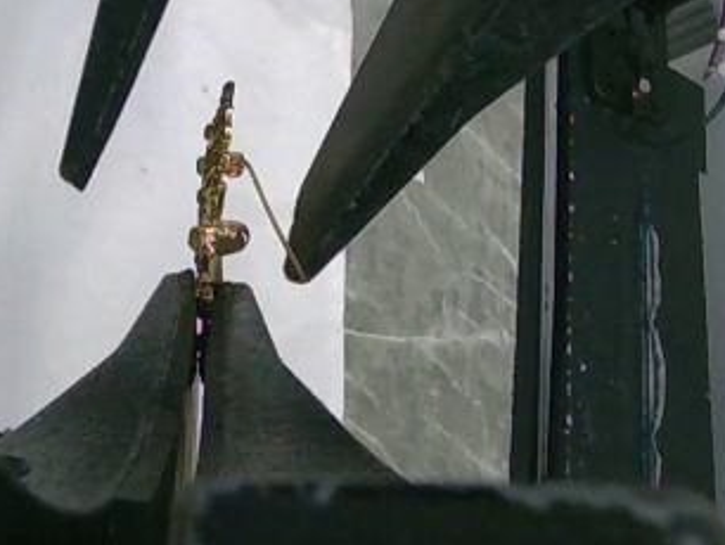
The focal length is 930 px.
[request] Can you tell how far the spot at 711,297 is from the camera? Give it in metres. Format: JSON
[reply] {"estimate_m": 0.611}
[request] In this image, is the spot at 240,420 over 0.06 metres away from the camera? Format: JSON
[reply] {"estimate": true}
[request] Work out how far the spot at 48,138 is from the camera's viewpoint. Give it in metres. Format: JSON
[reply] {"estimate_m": 0.370}
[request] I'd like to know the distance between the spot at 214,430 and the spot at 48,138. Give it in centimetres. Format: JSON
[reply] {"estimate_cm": 31.4}
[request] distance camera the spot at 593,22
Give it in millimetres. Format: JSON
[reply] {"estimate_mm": 118}
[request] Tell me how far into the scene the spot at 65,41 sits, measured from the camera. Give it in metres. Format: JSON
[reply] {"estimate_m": 0.382}
